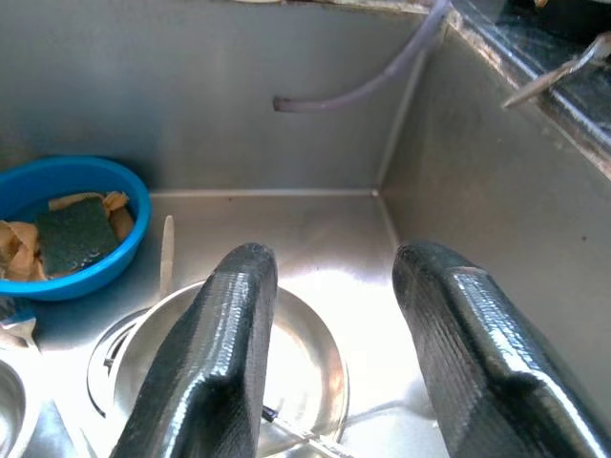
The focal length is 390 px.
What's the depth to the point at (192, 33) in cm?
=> The camera is 32.8 centimetres from the point at (192, 33).
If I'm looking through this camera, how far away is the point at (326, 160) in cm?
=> 44.8 centimetres, roughly.
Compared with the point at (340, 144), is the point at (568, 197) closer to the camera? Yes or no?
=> yes
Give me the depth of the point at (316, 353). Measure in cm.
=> Approximately 32.4 centimetres.
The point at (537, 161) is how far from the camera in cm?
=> Looks like 23.6 centimetres.
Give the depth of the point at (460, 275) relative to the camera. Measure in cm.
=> It's about 7.2 centimetres away.
